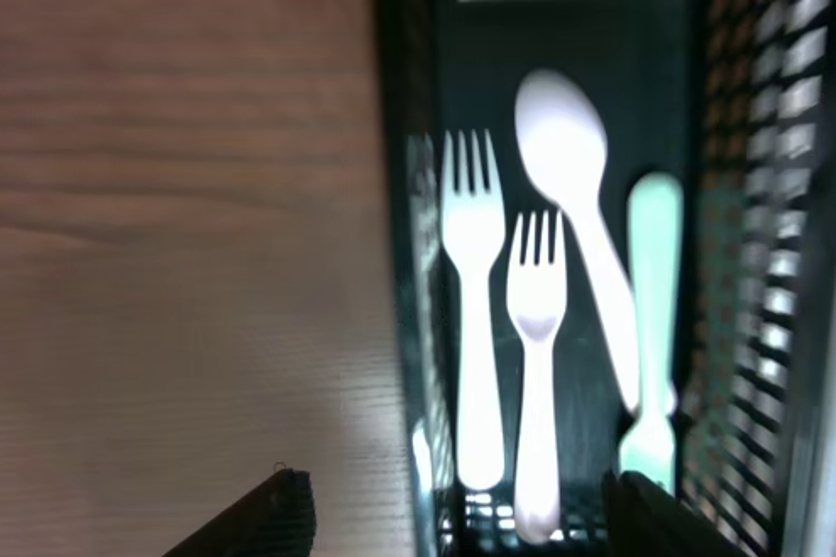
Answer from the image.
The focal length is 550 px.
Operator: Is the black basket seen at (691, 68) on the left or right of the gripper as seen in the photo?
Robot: Right.
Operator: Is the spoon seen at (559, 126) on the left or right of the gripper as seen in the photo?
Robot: Right.
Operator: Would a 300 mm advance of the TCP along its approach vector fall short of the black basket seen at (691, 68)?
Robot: No.
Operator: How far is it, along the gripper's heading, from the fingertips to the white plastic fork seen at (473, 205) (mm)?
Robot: 146 mm.
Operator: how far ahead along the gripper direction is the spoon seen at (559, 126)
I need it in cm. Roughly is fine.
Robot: 15 cm.
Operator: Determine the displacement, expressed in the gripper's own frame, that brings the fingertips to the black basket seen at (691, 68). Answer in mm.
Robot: 92 mm to the right, 62 mm up, 157 mm forward.
